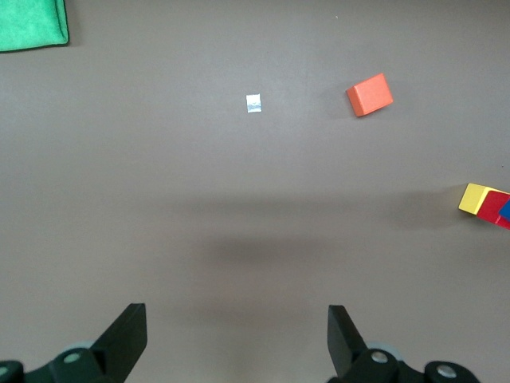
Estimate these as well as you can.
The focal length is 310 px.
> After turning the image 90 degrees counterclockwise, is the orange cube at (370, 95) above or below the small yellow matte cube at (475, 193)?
below
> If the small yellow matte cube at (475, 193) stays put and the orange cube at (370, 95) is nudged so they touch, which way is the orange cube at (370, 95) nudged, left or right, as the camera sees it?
right
